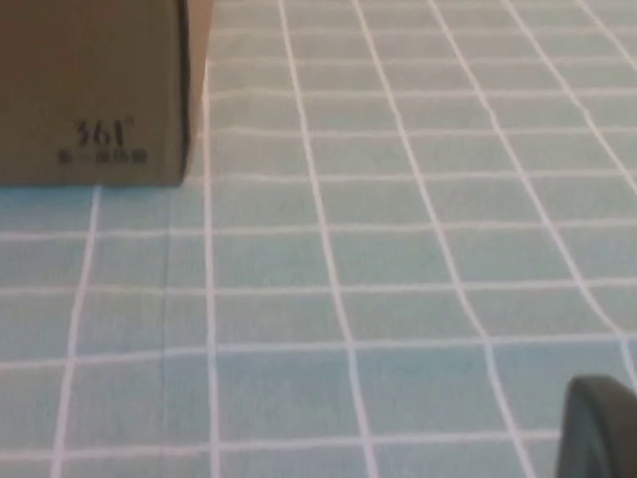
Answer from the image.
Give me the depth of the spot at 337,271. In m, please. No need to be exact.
0.36 m

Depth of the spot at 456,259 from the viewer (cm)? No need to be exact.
37 cm

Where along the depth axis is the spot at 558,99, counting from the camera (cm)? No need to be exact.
49 cm

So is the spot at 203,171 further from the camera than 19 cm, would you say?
Yes

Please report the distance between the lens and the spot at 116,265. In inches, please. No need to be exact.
14 in

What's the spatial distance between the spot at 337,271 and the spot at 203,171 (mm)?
93 mm

